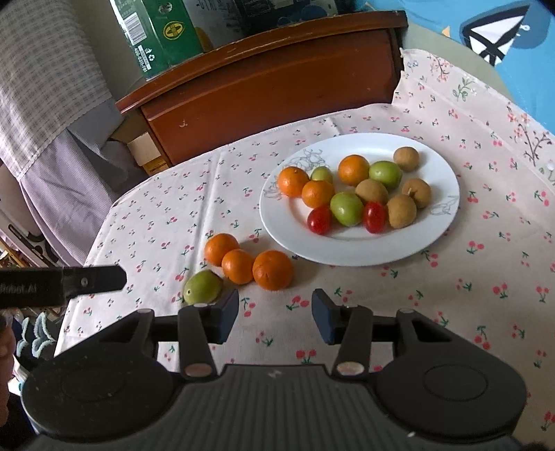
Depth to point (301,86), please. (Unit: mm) 366
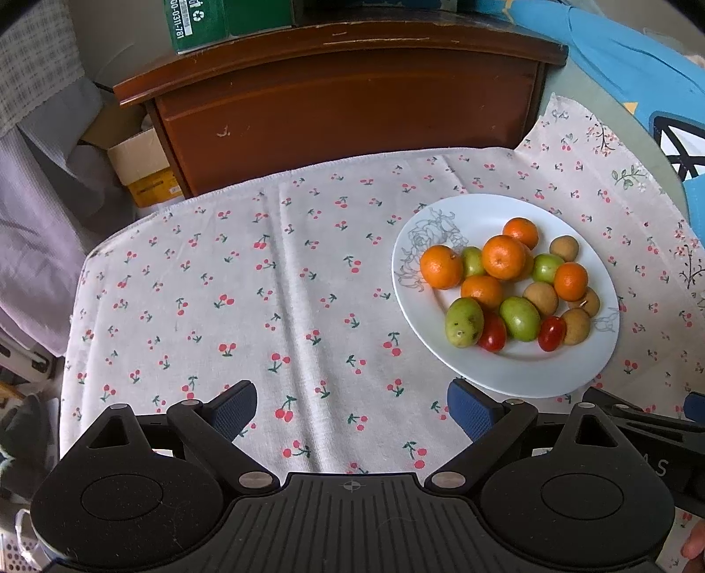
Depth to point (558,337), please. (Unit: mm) 204
